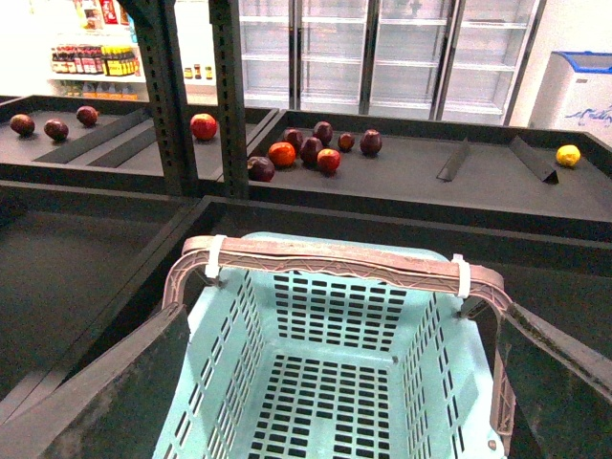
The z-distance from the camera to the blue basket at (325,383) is 55.5 centimeters.
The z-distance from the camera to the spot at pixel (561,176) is 123.0 centimeters.
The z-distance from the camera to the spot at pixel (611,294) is 73.8 centimeters.
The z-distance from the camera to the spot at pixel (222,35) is 71.4 centimeters.
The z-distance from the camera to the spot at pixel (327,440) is 48.4 centimeters.
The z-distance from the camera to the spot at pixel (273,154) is 126.1 centimeters.
